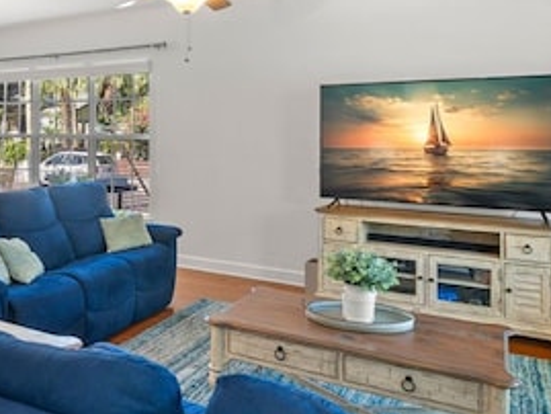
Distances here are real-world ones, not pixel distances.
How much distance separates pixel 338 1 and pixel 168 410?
4.48 m

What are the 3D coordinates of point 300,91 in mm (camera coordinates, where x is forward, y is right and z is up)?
(5219, 194, 1060)

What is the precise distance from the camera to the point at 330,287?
4.62m

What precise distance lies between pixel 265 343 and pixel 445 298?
2.05 metres

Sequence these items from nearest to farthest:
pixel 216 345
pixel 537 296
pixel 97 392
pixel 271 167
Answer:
1. pixel 97 392
2. pixel 216 345
3. pixel 537 296
4. pixel 271 167

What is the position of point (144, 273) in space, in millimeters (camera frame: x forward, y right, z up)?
(4032, -947, -470)

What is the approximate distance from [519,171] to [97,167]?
405 cm

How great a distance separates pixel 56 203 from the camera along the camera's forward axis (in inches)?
158

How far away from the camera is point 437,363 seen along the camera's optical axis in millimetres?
2521

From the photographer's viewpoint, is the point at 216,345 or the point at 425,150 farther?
the point at 425,150

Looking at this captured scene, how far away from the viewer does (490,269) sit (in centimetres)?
434

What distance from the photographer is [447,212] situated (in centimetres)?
474

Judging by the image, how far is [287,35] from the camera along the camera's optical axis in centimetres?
519

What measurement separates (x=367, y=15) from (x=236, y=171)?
1.81 metres

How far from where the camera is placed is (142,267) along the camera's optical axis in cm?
401

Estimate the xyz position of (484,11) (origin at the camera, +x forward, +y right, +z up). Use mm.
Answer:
(4696, 1556, 1535)

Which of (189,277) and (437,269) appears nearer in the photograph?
(437,269)

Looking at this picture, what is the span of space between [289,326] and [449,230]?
7.32ft

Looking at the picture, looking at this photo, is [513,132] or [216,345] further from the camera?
[513,132]

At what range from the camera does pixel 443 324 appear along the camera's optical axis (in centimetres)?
299

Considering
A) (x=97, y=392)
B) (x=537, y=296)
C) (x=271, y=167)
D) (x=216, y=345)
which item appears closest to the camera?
(x=97, y=392)

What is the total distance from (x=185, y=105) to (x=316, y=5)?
158cm

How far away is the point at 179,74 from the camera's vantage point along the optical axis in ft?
18.4
